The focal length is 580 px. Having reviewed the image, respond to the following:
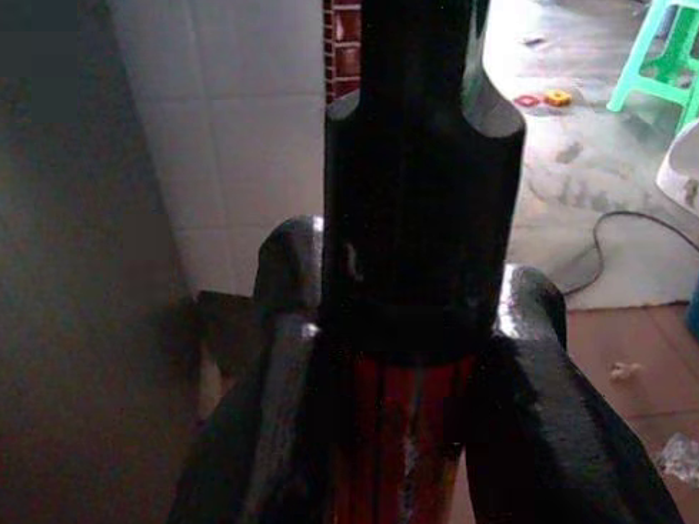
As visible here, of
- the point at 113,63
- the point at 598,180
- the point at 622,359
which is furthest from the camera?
the point at 598,180

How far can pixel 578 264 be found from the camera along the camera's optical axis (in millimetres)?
1359

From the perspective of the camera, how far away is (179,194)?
1008 millimetres

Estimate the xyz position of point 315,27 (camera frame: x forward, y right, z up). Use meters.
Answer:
(0.850, -0.049, 0.339)

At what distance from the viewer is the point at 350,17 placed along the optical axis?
83.5cm

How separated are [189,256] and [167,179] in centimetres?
16.3

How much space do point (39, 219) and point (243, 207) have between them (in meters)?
0.542

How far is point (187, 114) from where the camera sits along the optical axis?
92.5 centimetres

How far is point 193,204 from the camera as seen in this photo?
1.023 meters

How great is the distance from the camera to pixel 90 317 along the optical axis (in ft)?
1.925

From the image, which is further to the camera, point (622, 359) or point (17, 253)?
point (622, 359)

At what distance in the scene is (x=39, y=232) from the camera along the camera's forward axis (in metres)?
0.496

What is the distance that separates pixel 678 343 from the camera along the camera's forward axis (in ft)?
3.801

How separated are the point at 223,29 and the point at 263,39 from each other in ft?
0.191

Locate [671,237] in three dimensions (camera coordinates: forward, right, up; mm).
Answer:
(1442, 806, 61)

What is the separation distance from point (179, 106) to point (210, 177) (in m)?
0.130

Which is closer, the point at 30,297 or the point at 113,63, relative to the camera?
the point at 30,297

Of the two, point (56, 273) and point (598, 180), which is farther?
point (598, 180)

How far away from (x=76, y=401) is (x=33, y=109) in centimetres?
26.5

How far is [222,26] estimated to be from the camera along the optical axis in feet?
2.778

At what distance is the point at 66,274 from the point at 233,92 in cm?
46.5

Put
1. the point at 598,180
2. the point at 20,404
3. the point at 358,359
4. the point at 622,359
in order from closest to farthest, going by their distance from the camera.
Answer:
the point at 358,359, the point at 20,404, the point at 622,359, the point at 598,180

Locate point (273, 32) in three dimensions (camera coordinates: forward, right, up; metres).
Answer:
(0.854, -0.110, 0.334)
